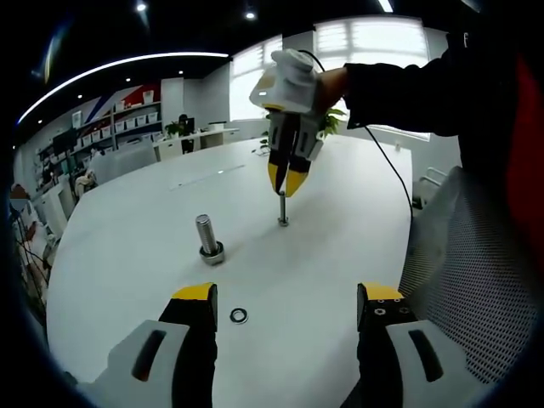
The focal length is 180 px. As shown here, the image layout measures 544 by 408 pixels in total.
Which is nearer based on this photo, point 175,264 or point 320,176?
point 175,264

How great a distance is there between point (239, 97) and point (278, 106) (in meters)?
4.679

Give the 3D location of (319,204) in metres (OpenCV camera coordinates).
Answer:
(0.079, -0.008, 0.380)

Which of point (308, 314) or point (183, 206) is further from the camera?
point (183, 206)

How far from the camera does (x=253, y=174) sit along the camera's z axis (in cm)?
56.6

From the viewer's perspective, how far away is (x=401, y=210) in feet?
1.165

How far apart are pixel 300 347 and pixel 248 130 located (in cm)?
437.6

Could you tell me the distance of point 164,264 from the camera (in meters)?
0.216

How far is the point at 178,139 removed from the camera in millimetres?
2563

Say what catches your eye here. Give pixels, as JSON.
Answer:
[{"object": "mesh chair", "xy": [475, 280]}]

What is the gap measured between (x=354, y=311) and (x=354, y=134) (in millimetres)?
2768

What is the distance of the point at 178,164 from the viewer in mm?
764

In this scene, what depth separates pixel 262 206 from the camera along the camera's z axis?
37.2cm

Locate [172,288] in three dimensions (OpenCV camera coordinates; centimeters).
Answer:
(-13.8, 10.2, 18.2)

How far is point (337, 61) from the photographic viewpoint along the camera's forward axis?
213.8 centimetres

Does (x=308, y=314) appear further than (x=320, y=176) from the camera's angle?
No

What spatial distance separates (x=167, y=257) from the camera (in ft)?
0.757

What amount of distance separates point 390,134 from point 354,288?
2.539 meters
